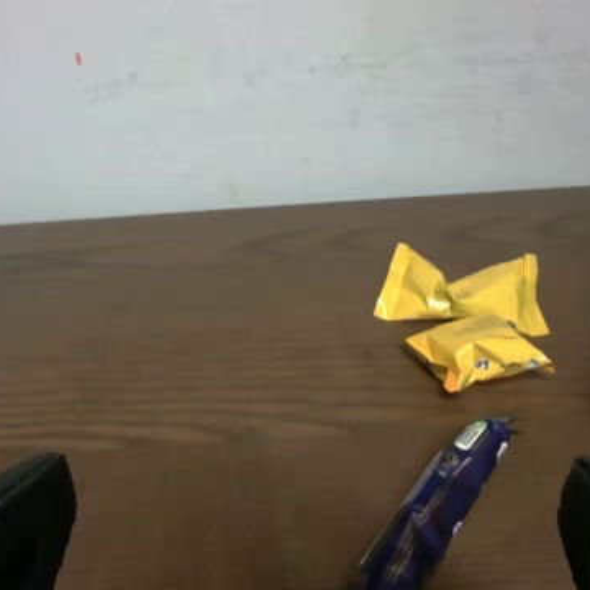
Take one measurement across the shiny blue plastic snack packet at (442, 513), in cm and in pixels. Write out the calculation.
Real size ≈ 2.7 cm
Opposite edges: (410, 492), (460, 525)
Apparent size = √((460 − 410)² + (525 − 492)²) = 60 px
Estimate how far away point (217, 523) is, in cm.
26.8
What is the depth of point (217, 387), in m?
0.354
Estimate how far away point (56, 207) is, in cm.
60.5
